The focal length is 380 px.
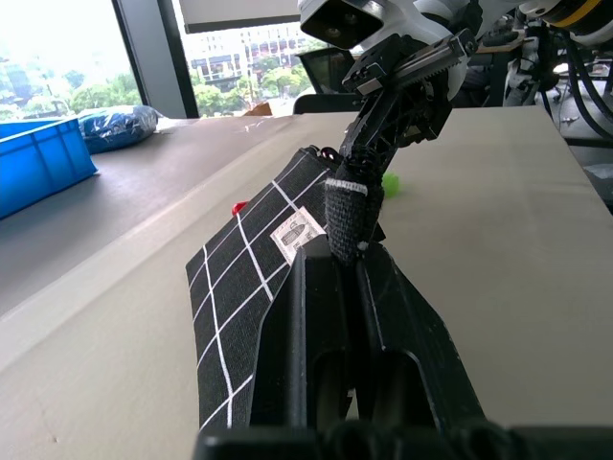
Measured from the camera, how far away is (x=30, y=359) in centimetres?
21.6

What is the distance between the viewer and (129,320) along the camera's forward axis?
0.24 meters

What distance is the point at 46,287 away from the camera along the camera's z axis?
0.934 ft

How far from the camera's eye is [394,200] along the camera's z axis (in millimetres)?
331

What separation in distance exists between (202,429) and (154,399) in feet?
0.12

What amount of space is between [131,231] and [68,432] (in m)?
0.21

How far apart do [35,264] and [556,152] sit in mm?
501

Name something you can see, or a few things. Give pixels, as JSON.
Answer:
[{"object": "light green highlighter", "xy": [390, 184]}]

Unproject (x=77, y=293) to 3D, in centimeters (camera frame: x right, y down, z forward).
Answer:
(-16.4, 4.4, 27.1)

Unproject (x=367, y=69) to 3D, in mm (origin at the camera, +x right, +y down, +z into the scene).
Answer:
(37, -96, 219)

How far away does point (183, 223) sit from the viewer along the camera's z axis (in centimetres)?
35.4

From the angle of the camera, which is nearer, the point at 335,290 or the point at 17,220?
the point at 335,290

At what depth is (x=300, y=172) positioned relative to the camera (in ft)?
0.65

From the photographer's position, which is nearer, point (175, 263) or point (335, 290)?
point (335, 290)

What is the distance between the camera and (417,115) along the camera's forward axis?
0.23 metres

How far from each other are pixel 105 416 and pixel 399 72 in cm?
23.2

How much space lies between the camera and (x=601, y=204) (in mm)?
279

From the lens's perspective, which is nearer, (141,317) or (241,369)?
(241,369)
